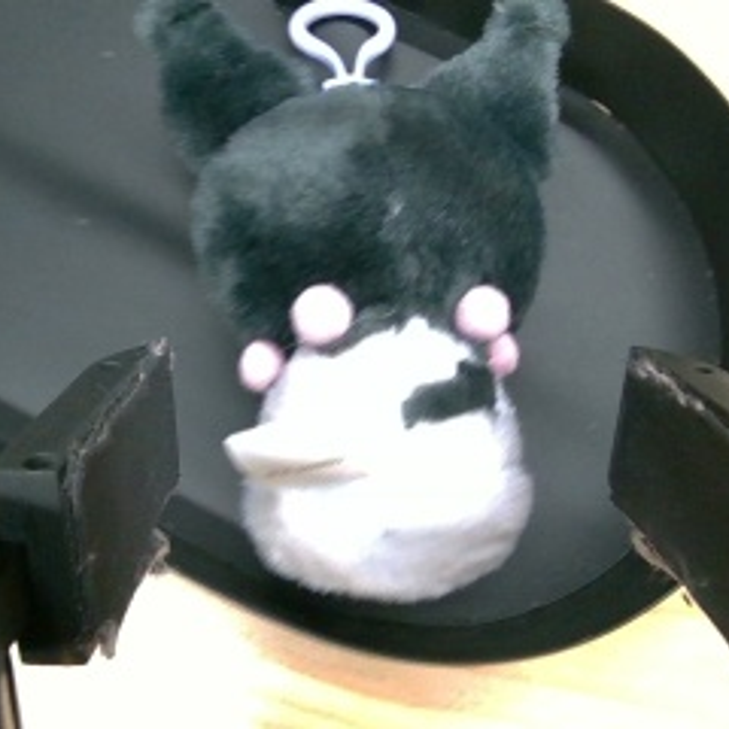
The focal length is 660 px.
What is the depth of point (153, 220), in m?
0.168
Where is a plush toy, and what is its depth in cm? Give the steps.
Location: (369, 232)
Edge pixels: (353, 74), (353, 596)
Apparent size = 596 - 74 = 522 px
Real size ≈ 9.7 cm
Distance = focal length * real size / apparent size = 660 * 9.7 / 522 = 12.3 cm
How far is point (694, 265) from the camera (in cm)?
16.6
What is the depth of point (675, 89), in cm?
15.2
